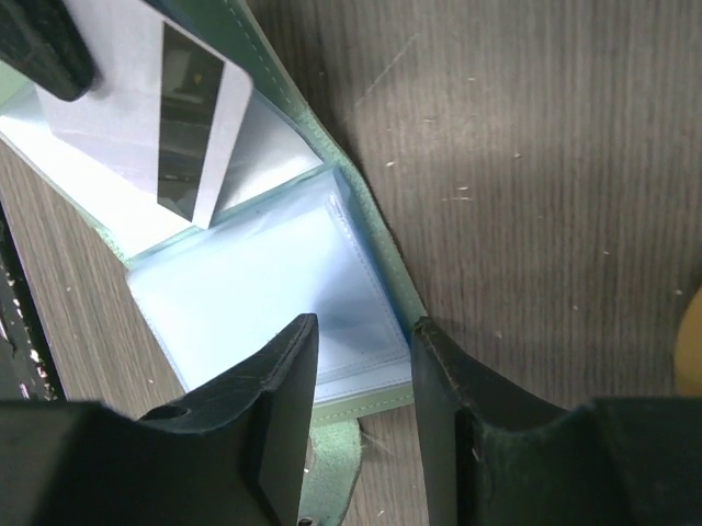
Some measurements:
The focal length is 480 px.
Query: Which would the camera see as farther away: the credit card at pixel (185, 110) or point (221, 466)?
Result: credit card at pixel (185, 110)
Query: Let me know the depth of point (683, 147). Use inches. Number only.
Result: 4.4
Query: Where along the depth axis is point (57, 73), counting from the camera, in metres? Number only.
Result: 0.104
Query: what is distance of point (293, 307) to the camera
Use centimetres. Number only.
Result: 15.7
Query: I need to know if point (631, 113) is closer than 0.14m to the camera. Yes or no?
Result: yes
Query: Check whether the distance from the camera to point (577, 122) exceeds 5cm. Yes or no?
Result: yes
